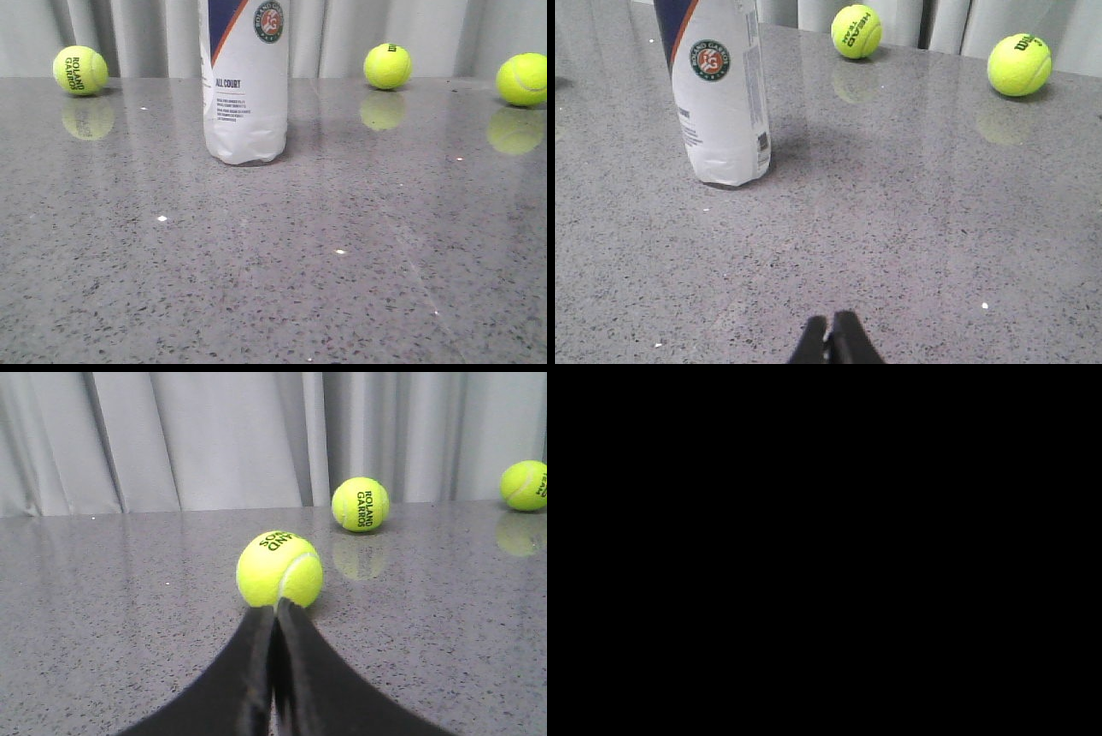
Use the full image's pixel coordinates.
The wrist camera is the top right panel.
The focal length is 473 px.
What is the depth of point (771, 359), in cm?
28.5
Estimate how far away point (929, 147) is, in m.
0.466
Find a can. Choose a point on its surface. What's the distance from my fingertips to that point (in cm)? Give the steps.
Where the fingertips would meet: at (843, 350), depth ≈ 11.7 cm
Can: at (719, 92), depth ≈ 35.7 cm
Forward = object depth − fingertip depth = 35.7 − 11.7 = 24.0 cm
Right of the fingertips ≈ -8.7 cm
Down from the fingertips ≈ -12.8 cm
Total distance = √(forward² + right² + down²) = √(24.0² + (-8.7)² + (-12.8)²) = 28.6 cm
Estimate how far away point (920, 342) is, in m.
0.294
